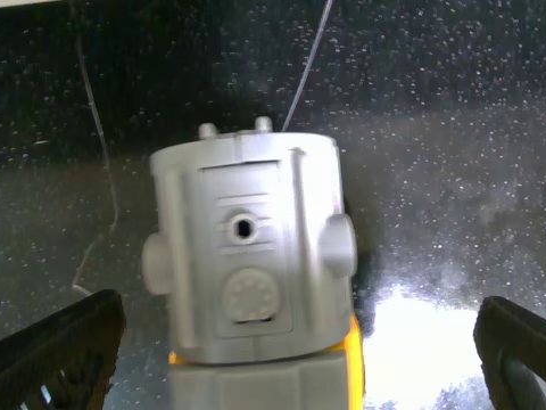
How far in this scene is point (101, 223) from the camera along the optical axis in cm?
14.3

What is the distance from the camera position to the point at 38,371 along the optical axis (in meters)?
0.069

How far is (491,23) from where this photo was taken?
144 mm

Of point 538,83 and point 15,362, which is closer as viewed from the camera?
point 15,362

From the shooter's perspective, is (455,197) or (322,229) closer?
(322,229)

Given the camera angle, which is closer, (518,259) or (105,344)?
(105,344)

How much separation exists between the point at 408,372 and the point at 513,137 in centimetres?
10.1

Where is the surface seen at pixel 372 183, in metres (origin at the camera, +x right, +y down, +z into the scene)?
(0.039, -0.008, 0.143)

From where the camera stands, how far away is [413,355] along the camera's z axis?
0.465 ft

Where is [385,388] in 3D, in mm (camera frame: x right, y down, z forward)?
(44, 71, 142)

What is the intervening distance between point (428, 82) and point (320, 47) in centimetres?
4.5

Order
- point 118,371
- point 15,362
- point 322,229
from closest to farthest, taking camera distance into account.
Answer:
point 15,362, point 322,229, point 118,371

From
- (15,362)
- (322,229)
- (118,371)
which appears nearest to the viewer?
(15,362)

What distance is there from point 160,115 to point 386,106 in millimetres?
88

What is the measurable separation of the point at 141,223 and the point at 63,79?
65 mm

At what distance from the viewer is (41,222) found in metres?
0.143

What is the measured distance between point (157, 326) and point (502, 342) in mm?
115

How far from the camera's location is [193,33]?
5.69 inches

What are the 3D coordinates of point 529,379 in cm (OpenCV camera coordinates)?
(5.3, 3.6, 7.4)

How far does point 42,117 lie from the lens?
5.67 inches

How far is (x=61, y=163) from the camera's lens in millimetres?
144

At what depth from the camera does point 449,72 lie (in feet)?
0.472
